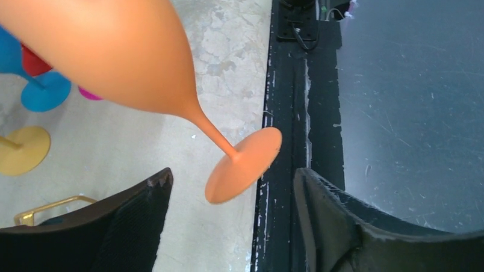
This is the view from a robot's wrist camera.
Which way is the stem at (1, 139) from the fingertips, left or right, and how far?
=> 31.6 cm left, approximately.
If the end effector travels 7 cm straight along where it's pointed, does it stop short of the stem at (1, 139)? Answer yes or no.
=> Yes
